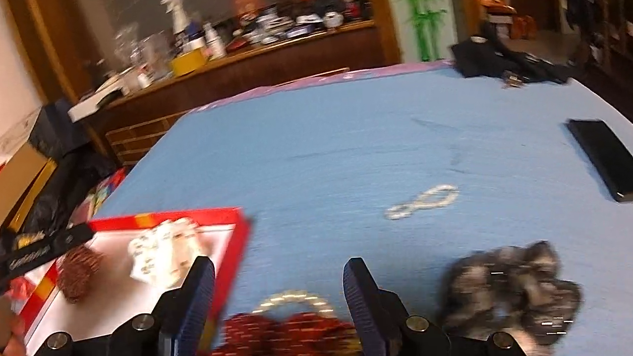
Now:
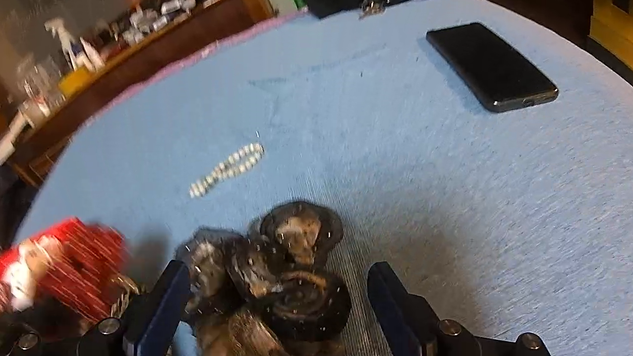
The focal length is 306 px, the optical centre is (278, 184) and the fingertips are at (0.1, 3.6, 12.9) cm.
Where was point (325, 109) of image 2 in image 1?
[502, 168]
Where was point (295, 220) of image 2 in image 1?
[549, 257]
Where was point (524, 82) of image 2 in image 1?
out of view
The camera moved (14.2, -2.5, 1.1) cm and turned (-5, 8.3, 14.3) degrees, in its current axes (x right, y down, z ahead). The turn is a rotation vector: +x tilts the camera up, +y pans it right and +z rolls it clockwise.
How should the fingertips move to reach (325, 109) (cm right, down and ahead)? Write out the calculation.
Same point in image 1: (502, 168)
Lens distortion: too large to triangulate
Depth by eye ≈ 27.7 cm
Right of the camera ≈ 4.4 cm
Down from the camera ≈ -7.0 cm
Offset = (right, down, depth) − fingertips = (4.4, -7.0, 27.7) − (0.1, 3.6, 12.9) = (4.3, -10.6, 14.8) cm
Between the fingers? no
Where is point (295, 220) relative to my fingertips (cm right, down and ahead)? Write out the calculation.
Same point in image 1: (549, 257)
Lens distortion: too large to triangulate
Depth by eye ≈ 14.1 cm
Right of the camera = (x − centre x) × depth / focal length = (295 − 278) × 14.1 / 306 = 0.8 cm
Down from the camera = (y − centre y) × depth / focal length = (220 − 184) × 14.1 / 306 = 1.7 cm
Offset = (right, down, depth) − fingertips = (0.8, 1.7, 14.1) − (0.1, 3.6, 12.9) = (0.7, -1.9, 1.2) cm
Between the fingers? no
